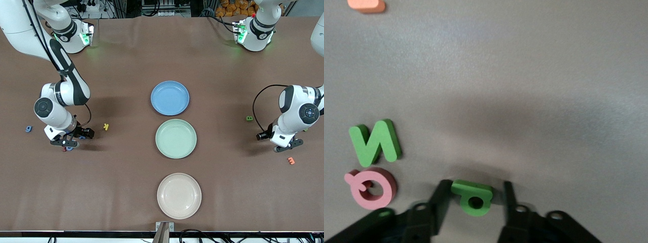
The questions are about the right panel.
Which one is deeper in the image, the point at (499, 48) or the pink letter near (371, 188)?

the pink letter near (371, 188)

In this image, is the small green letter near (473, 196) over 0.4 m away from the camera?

no

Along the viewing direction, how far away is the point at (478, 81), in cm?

approx. 14 cm

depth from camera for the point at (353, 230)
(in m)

approx. 0.09 m

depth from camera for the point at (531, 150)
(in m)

approx. 0.15 m

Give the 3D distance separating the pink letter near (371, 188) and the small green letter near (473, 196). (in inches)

approx. 3 in

